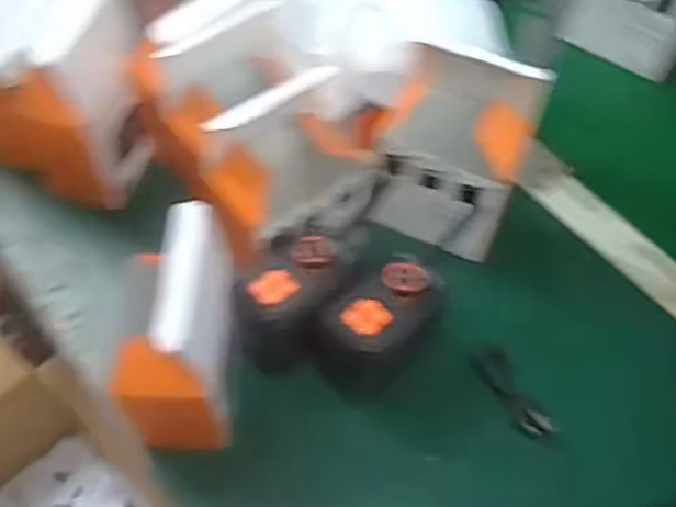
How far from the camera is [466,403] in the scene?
0.580 metres

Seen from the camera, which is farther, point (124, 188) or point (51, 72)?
point (124, 188)

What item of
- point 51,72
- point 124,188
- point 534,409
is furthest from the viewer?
point 124,188

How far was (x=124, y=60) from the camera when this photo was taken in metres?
0.567

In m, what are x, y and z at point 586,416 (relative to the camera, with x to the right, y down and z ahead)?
(0.183, 0.120, 0.570)

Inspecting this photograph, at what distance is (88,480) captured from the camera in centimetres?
116.6

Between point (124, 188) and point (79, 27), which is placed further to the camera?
point (124, 188)

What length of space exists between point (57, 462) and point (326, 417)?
76.1 cm

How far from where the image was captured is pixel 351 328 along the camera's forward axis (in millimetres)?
495

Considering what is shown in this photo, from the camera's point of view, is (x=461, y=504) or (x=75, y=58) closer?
(x=75, y=58)

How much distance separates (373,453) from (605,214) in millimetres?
279

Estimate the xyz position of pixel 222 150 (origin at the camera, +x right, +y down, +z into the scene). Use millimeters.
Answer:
(-80, -71, 526)

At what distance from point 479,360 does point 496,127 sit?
174 mm

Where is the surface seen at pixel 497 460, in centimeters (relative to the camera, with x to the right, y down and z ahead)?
(11.9, 15.4, 57.5)

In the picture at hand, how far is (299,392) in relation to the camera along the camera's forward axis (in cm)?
58.1

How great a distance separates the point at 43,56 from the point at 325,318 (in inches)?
10.24

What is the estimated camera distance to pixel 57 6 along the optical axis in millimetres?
529

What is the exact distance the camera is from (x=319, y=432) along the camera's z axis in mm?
591

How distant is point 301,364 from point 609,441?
0.232 m

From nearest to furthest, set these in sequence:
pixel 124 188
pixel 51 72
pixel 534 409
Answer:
pixel 51 72, pixel 534 409, pixel 124 188

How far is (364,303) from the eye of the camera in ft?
1.669

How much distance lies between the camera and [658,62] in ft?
2.383

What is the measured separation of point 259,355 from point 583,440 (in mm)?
246
